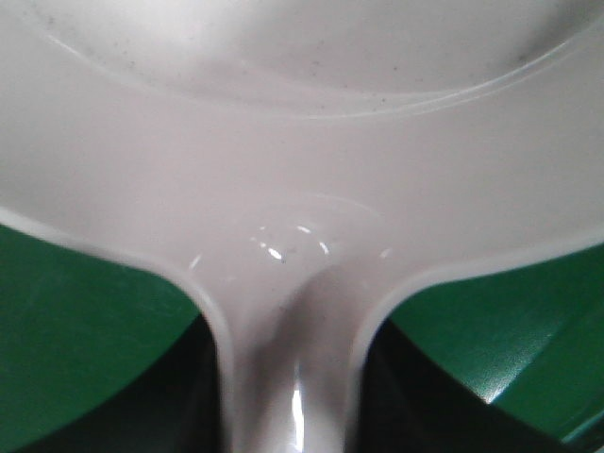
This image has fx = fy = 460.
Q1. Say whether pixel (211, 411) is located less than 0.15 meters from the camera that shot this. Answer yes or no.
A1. yes

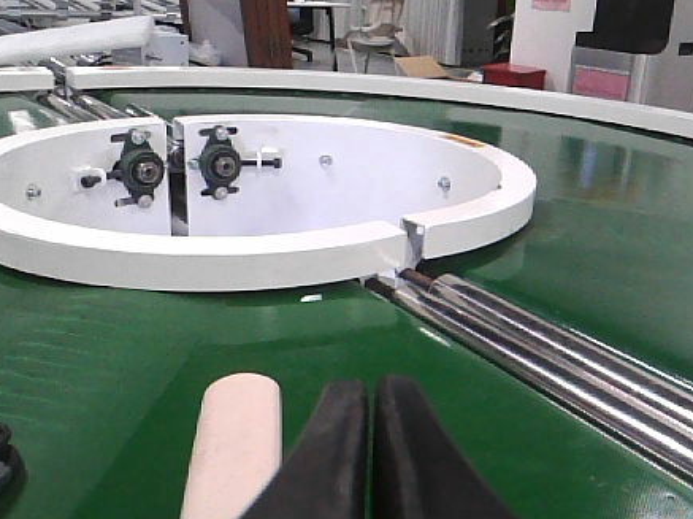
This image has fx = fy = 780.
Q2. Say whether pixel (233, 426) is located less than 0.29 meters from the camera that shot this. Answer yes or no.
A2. no

